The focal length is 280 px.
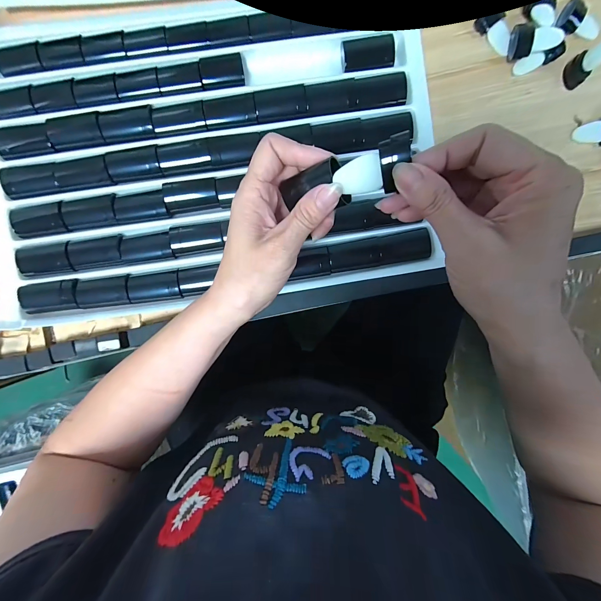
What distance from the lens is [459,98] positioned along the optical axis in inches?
13.17

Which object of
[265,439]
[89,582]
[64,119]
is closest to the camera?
[89,582]

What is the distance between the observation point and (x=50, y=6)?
1.033ft

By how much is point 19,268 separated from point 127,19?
0.307m

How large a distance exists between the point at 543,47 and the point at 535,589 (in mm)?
502

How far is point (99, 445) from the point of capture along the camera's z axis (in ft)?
0.781

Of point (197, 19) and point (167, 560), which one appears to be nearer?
point (167, 560)

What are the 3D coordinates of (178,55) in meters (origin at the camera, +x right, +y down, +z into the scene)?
(-0.137, -0.275, 0.313)

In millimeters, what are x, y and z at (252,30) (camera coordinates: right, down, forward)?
(-54, -305, 315)

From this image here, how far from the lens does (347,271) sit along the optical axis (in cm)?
32.4

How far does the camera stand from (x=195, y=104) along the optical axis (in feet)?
1.022

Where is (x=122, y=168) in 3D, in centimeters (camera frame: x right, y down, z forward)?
(-19.9, -14.7, 31.2)

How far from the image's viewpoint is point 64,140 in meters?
0.312

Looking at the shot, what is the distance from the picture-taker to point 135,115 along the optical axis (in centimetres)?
31.1

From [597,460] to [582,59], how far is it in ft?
1.377

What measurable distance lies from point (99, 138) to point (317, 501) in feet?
1.359

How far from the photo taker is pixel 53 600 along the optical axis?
14.6 cm

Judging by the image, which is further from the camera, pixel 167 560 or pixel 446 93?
pixel 446 93

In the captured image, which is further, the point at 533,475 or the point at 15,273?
the point at 15,273

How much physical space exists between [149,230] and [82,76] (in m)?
0.184

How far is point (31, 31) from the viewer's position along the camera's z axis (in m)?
0.311

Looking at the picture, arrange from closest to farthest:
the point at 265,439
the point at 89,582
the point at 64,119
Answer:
the point at 89,582 < the point at 265,439 < the point at 64,119

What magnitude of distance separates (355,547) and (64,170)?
0.443 meters
